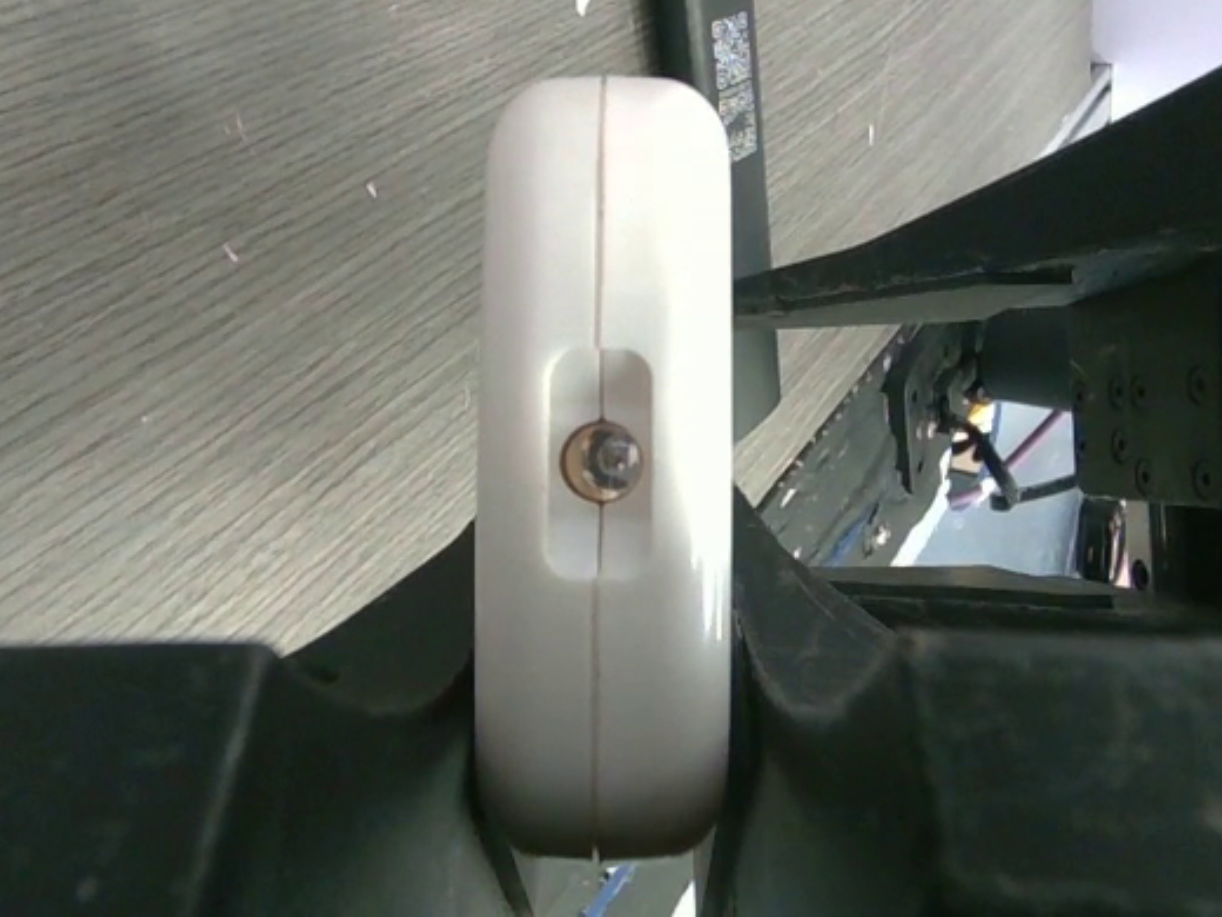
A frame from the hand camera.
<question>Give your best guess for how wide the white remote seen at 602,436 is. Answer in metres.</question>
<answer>0.020</answer>
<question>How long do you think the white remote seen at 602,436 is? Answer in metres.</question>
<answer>0.060</answer>
